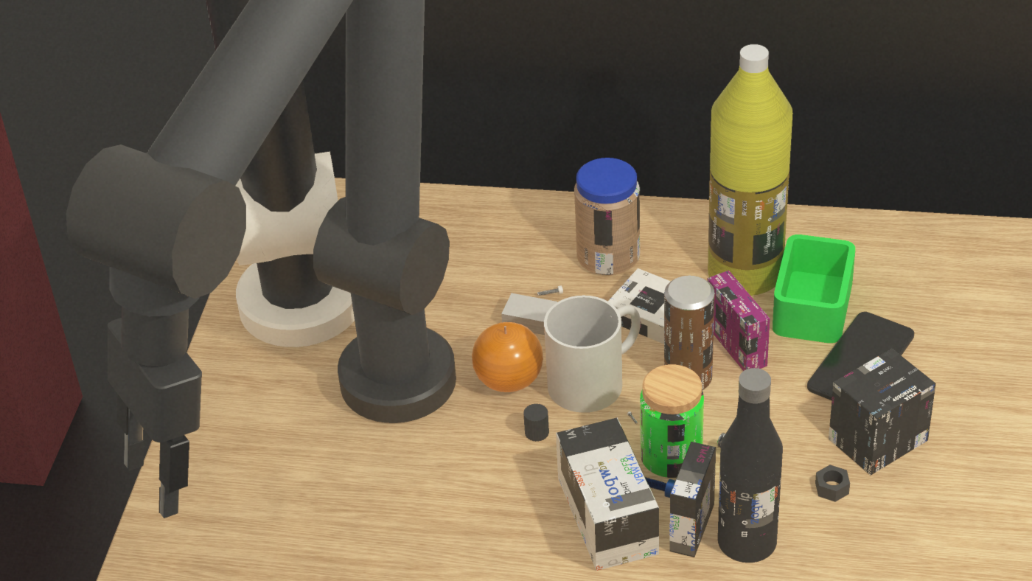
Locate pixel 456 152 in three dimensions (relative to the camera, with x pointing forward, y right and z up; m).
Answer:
(2.602, -0.081, 0.188)

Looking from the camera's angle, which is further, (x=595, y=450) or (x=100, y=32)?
(x=100, y=32)

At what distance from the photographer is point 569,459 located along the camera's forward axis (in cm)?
193.8

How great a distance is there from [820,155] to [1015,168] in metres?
0.25

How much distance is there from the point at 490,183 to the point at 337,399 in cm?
59.9

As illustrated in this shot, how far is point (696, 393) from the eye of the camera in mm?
1943

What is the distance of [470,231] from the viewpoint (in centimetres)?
232.0

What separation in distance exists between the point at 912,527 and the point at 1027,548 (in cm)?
11.4

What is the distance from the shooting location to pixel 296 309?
2.18 meters

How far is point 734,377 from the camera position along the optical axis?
2.11 m

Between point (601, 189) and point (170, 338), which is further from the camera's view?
point (601, 189)

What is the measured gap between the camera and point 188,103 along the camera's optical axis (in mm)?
1586

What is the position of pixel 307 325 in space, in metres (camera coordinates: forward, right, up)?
(2.162, -0.235, -0.040)

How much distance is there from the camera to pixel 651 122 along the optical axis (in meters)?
2.52

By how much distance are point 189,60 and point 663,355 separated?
7.665ft

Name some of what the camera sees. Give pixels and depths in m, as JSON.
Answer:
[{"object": "bolt", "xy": [661, 485], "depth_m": 1.985}, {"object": "bottle", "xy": [750, 475], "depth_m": 1.833}]

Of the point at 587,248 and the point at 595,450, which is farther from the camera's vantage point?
the point at 587,248

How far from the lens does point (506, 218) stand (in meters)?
2.33
